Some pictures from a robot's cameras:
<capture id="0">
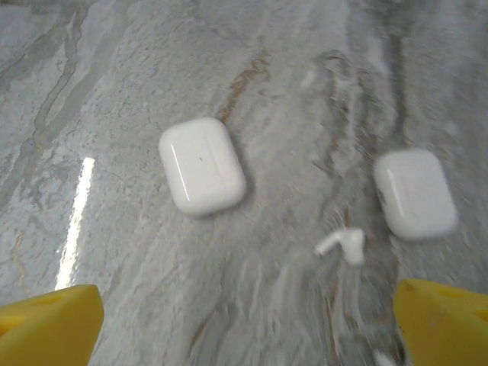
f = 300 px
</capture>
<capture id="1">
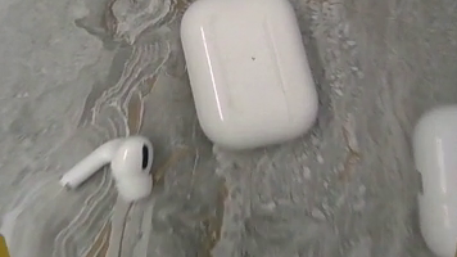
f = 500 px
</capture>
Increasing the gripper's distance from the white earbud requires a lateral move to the right.
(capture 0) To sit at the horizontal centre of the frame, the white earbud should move left.
